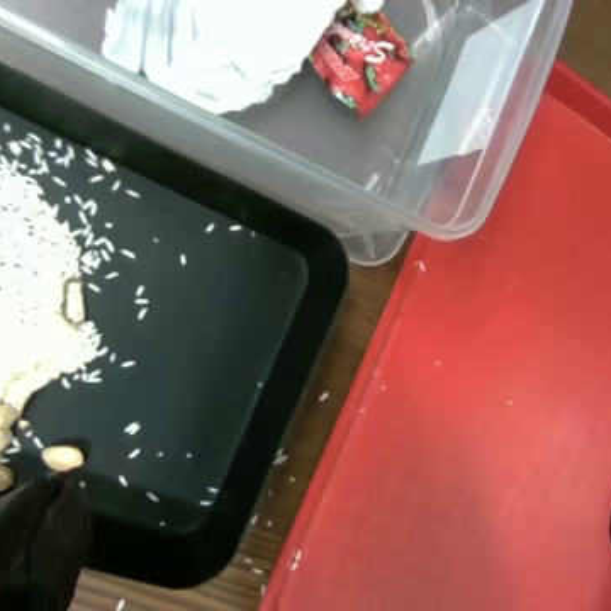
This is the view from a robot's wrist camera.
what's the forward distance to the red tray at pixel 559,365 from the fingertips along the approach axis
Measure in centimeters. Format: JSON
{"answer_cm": 24.6}
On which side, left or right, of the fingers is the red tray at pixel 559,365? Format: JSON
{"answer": "right"}
